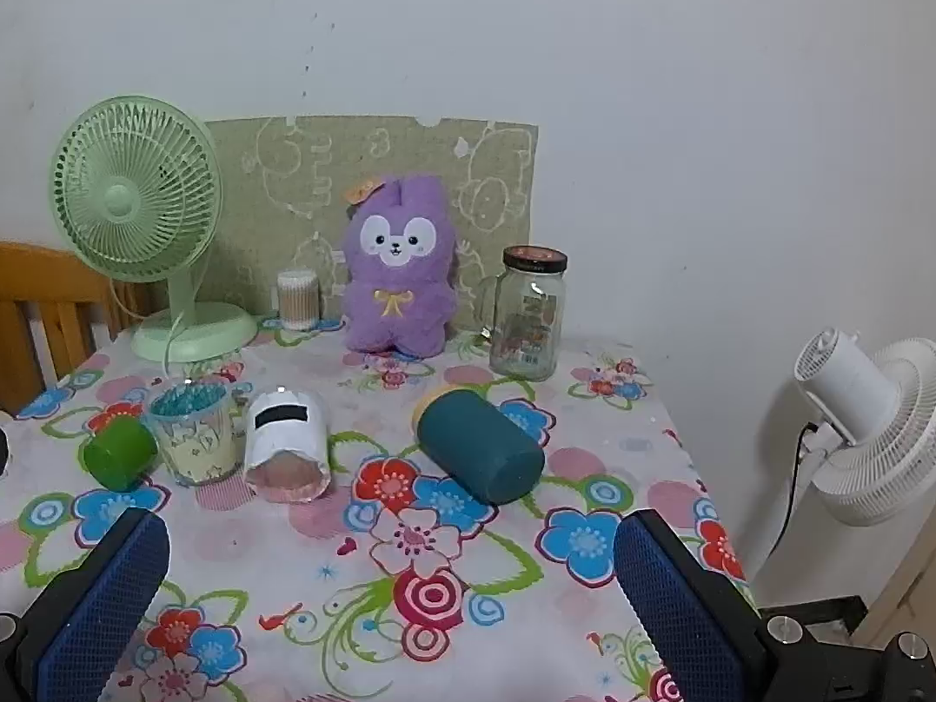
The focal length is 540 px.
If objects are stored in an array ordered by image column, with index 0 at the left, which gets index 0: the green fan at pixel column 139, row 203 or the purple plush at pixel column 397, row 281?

the green fan

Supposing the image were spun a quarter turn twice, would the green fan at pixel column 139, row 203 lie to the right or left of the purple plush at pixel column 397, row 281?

right

